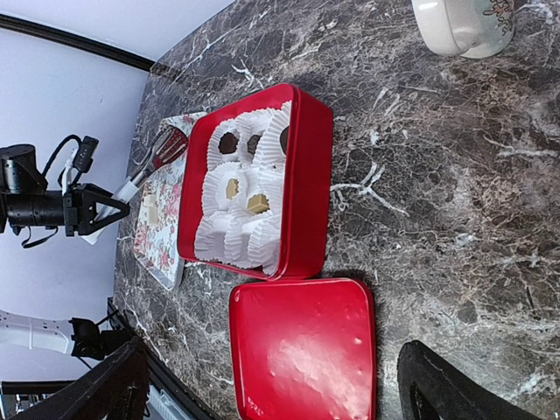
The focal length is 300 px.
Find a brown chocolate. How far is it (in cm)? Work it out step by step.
Pixel: (228, 142)
Opposite edges: (226, 154), (231, 133)
Span in pixels = √((231 - 226)² + (154 - 133)²) = 22 px
Physical span ≈ 2.9 cm
Distance from the camera = focal length × physical span / span in pixels = 300 × 2.9 / 22 = 39.5 cm
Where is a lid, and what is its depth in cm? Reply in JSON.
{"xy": [304, 332], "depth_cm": 28.0}
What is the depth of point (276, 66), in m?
0.366
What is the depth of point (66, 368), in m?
0.653
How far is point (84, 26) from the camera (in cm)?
59.6
